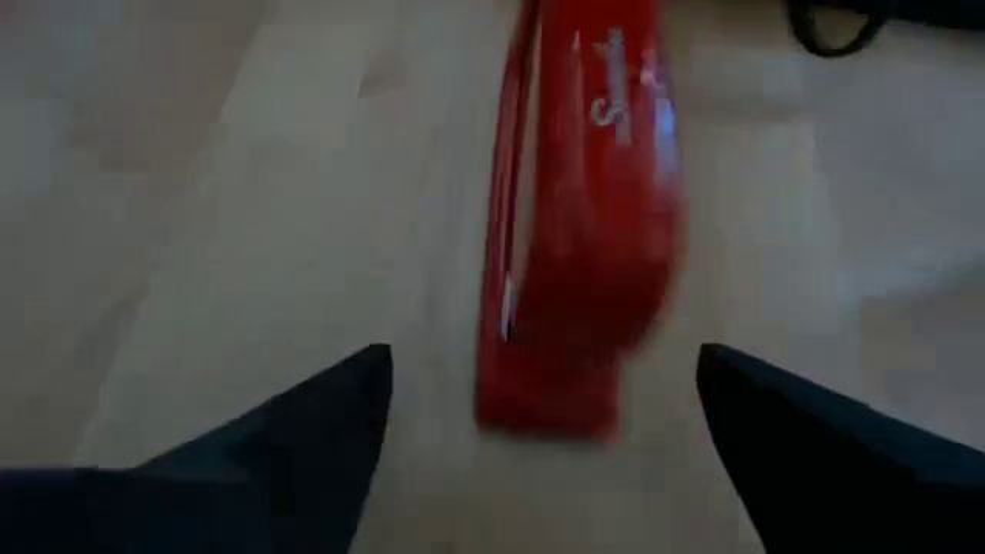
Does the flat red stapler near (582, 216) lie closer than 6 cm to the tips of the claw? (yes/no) Yes
